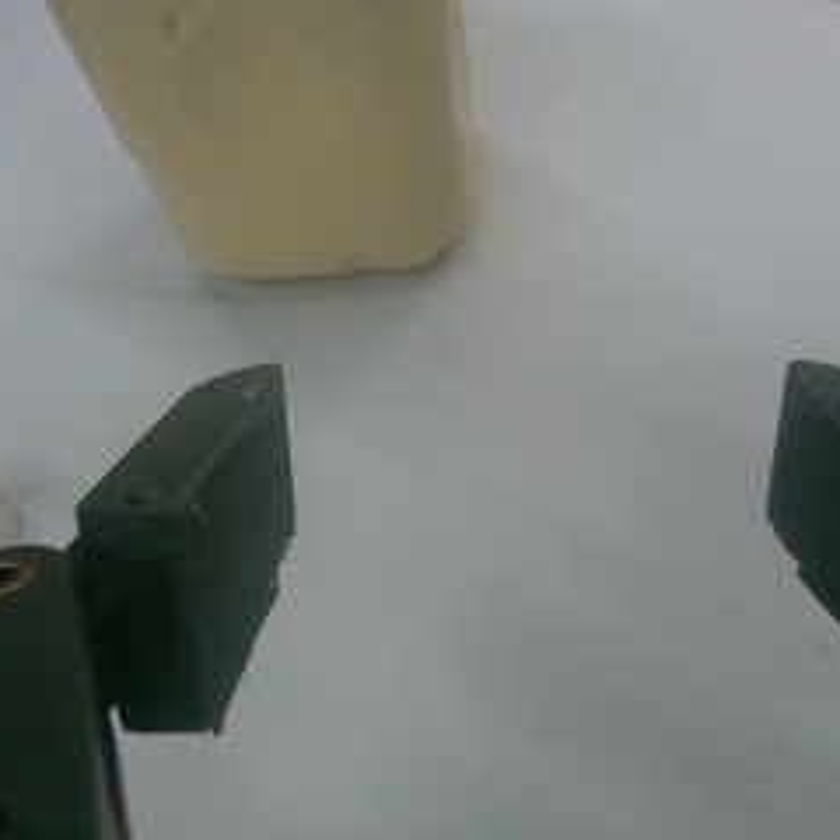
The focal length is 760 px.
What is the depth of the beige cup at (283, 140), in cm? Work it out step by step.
Physical size ≈ 8.0 cm
Opposite edges: (124, 140), (467, 140)
Size in the image = 467 − 124 = 343 px
Depth = focal length × physical size ÷ size in the image = 760 × 8.0 ÷ 343 = 17.7 cm
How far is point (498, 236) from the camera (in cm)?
22.0
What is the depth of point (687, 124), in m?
0.242
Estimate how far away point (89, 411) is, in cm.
19.7
